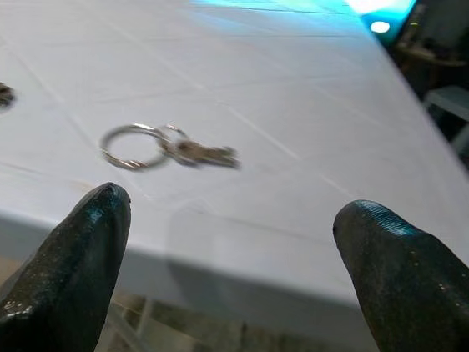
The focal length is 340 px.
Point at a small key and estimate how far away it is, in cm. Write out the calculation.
Position in the image: (189, 153)
Edge pixels: (173, 150), (237, 160)
Apparent size = sqrt((237 - 173)^2 + (160 - 150)^2) = 65 px
Actual size ≈ 4.5 cm
Distance from the camera = focal length * actual size / apparent size = 340 * 4.5 / 65 = 23.5 cm
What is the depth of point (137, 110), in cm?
26.9
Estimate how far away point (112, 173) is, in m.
0.211
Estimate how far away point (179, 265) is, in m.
0.171
